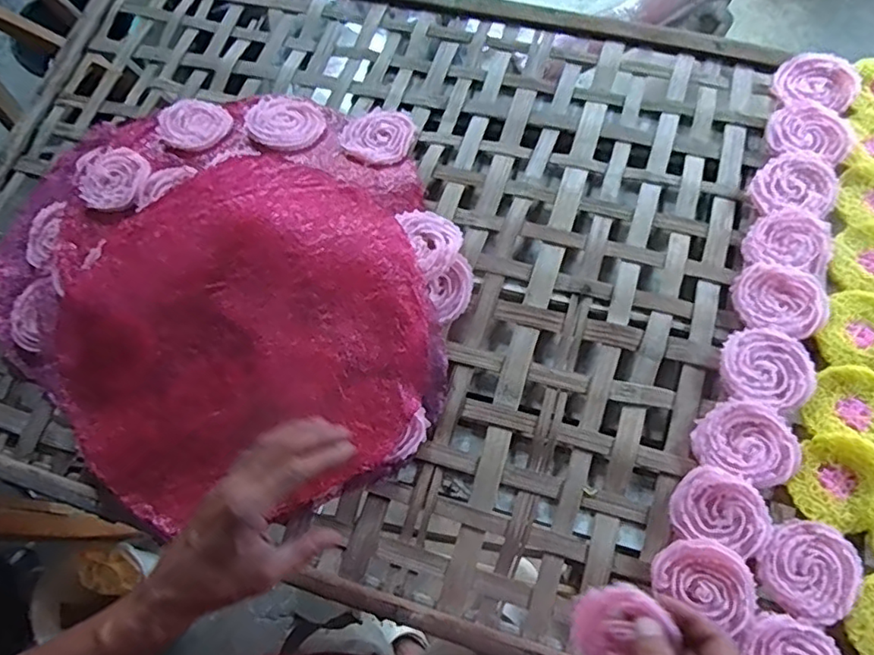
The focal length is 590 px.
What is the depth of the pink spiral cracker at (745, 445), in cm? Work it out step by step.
Endpoints: (697, 421), (798, 465)
True span: about 9.1 cm
Apparent span = sqrt((798 - 697)^2 + (465 - 421)^2) = 110 px
Distance = focal length * true span / apparent span = 590 * 9.1 / 110 = 48.8 cm
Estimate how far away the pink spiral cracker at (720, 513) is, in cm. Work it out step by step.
Endpoints: (671, 496), (771, 528)
True span: about 8.5 cm
Apparent span = sqrt((771 - 671)^2 + (528 - 496)^2) = 105 px
Distance = focal length * true span / apparent span = 590 * 8.5 / 105 = 47.8 cm
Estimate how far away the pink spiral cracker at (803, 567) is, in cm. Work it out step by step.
Endpoints: (756, 573), (863, 573)
True span: about 8.4 cm
Apparent span = 863 - 756 = 107 px
Distance = focal length * true span / apparent span = 590 * 8.4 / 107 = 46.3 cm
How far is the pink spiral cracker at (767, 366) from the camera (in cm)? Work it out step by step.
Endpoints: (719, 371), (815, 371)
True span: about 8.2 cm
Apparent span = 815 - 719 = 96 px
Distance = focal length * true span / apparent span = 590 * 8.2 / 96 = 50.4 cm
